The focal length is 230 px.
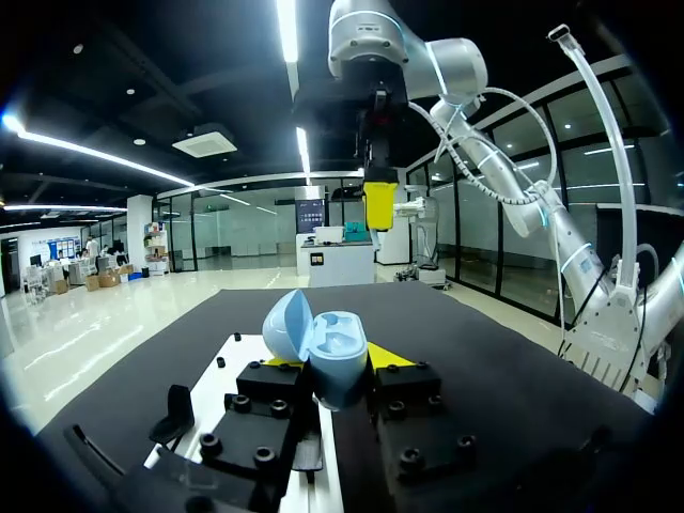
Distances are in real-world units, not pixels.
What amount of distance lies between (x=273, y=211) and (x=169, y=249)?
122.43 inches

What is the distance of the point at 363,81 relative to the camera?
0.159 m

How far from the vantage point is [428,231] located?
126.22 inches

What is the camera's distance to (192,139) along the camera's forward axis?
261.9 centimetres

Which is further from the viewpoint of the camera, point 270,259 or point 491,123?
point 270,259

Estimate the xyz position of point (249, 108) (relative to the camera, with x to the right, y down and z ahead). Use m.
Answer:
(-1.425, -2.257, 2.562)

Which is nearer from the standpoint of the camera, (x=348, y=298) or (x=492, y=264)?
(x=348, y=298)

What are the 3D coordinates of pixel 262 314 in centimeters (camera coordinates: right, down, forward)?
(-18.4, 12.1, 46.6)

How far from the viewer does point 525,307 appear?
184.2cm

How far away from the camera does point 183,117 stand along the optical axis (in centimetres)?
222.5

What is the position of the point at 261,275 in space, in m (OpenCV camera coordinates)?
(-1.615, 0.285, 4.111)

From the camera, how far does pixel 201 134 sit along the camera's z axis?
8.452 feet

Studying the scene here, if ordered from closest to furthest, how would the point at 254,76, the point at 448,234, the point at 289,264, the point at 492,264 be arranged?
the point at 254,76
the point at 492,264
the point at 448,234
the point at 289,264

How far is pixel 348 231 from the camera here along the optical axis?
9.781 feet

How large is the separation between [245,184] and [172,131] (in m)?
2.429

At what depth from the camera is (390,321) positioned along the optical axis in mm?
421

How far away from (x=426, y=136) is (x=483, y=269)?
2466 mm

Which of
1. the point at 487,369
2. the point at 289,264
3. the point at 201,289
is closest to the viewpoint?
the point at 487,369

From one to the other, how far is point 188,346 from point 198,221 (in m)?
5.676

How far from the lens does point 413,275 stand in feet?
10.312

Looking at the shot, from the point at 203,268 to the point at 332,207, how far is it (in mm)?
3439

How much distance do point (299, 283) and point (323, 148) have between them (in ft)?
9.262

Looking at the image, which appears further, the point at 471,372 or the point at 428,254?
the point at 428,254
